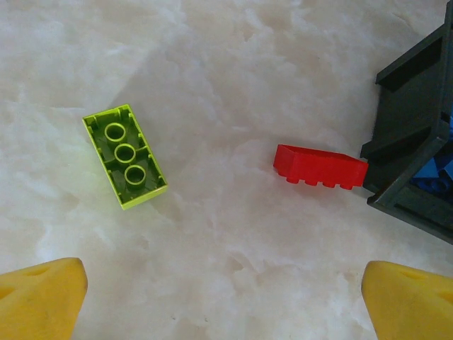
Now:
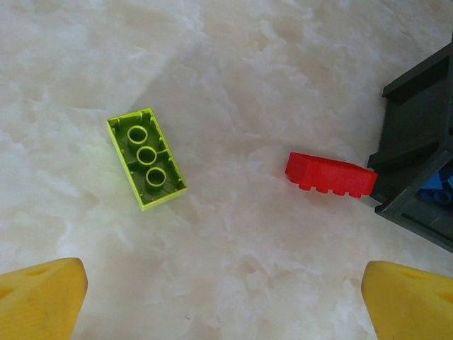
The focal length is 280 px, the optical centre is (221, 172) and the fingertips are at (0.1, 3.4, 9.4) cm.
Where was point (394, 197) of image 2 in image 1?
[386, 188]
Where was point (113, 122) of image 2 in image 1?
[90, 121]
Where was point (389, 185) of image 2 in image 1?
[382, 174]
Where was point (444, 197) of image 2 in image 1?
[442, 185]
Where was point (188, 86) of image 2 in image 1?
[170, 80]
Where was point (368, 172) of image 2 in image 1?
[359, 162]
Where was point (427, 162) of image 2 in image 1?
[419, 150]
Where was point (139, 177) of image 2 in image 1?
[119, 176]
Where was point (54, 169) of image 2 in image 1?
[32, 171]
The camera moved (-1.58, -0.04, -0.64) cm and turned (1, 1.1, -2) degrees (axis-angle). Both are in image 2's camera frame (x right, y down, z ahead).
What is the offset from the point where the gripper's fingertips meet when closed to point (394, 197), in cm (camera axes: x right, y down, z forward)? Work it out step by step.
Same point in image 1: (386, 188)
Lens distortion: small
Corrected for the turn = (386, 188) rotated by (-1, -1.1, 2) degrees = (378, 198)
Shift in x = 378 − 394 = -16 px
Pixels from centre = 378 − 221 = 157 px
Depth = (focal length × move right − pixels from centre × move ahead) / shift = (280 × (-1.58) − 157 × (-0.64)) / (-16) = (-442.4 − (-100.48)) / (-16) = -341.92 / (-16) = 21.4 cm
Right of the camera ≈ 13.4 cm
Down from the camera ≈ 2.0 cm
Offset = (right, down, depth) − fingertips = (13.4, 2.0, 21.4) − (0.1, 3.4, 9.4) = (13.3, -1.4, 12.0) cm
Would closing now pinch that exact spot? no
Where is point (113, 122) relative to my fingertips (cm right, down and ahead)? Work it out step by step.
Same point in image 1: (90, 121)
Lens distortion: small
Corrected for the turn = (90, 121) rotated by (-1, -1.1, 2) degrees = (86, 121)
Shift in x = 86 − 113 = -27 px
Pixels from centre = 86 − 221 = -135 px
Depth = (focal length × move right − pixels from centre × move ahead) / shift = (280 × (-1.58) − (-135) × (-0.64)) / (-27) = (-442.4 − 86.4) / (-27) = -528.8 / (-27) = 19.6 cm
Right of the camera = (x − centre x) × depth / focal length = (113 − 221) × 19.6 / 280 = -7.6 cm
Down from the camera = (y − centre y) × depth / focal length = (122 − 172) × 19.6 / 280 = -3.5 cm
Offset = (right, down, depth) − fingertips = (-7.6, -3.5, 19.6) − (0.1, 3.4, 9.4) = (-7.7, -6.9, 10.2) cm
Would closing now pinch that exact spot? no
